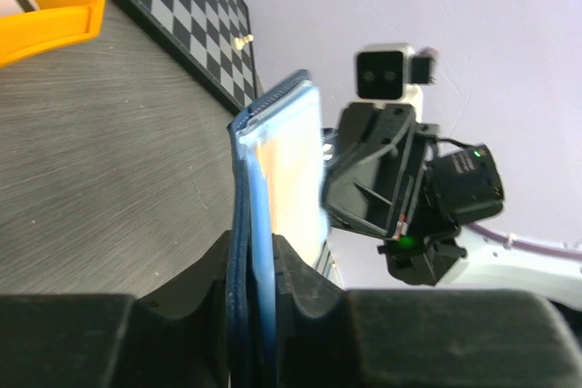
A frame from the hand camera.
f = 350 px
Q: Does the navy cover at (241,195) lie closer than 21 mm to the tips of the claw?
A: no
